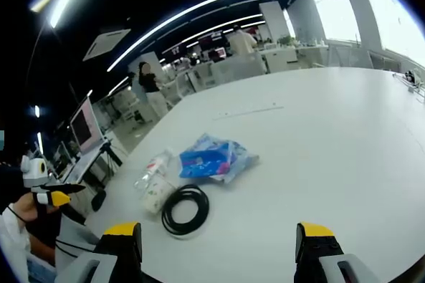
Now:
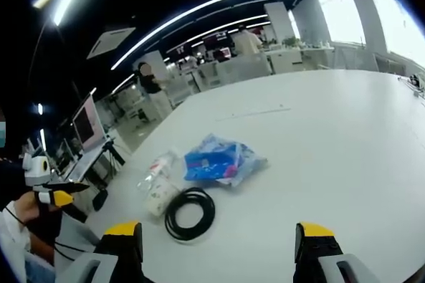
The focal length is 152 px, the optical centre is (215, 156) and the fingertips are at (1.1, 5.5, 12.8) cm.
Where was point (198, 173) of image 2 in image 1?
[193, 171]
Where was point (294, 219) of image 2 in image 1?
[287, 215]
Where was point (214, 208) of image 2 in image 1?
[208, 204]
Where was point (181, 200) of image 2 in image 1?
[177, 198]
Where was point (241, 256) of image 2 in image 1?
[236, 250]
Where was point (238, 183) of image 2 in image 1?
[230, 180]
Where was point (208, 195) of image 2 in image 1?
[202, 192]
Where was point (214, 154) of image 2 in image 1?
[208, 152]
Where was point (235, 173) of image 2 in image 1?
[228, 169]
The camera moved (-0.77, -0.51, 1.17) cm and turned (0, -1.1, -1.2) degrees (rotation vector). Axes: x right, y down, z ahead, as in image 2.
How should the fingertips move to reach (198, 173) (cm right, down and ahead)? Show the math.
Same point in image 1: (193, 171)
Lens distortion: small
With the camera's turn undone = (193, 171) rotated by (0, 1.1, 1.2) degrees = (196, 171)
Shift in x = 196 - 198 = -2 px, too small to triangulate
Depth by eye ~ 34.3 cm
Right of the camera = (x - centre x) * depth / focal length = (198 - 215) * 34.3 / 152 = -3.8 cm
Down from the camera = (y - centre y) * depth / focal length = (173 - 156) * 34.3 / 152 = 3.8 cm
From the fingertips = (right, down, depth) - fingertips = (-3.8, 3.8, 34.3) - (1.1, 5.5, 12.8) = (-4.9, -1.7, 21.5) cm
Between the fingers? no
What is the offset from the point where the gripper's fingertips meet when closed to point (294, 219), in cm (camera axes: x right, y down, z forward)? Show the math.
Same point in image 1: (287, 215)
Lens distortion: too large to triangulate
Depth by eye ~ 20.7 cm
Right of the camera ~ 12.9 cm
Down from the camera ~ 10.2 cm
From the fingertips = (right, down, depth) - fingertips = (12.9, 10.2, 20.7) - (1.1, 5.5, 12.8) = (11.8, 4.7, 7.9) cm
Between the fingers? no
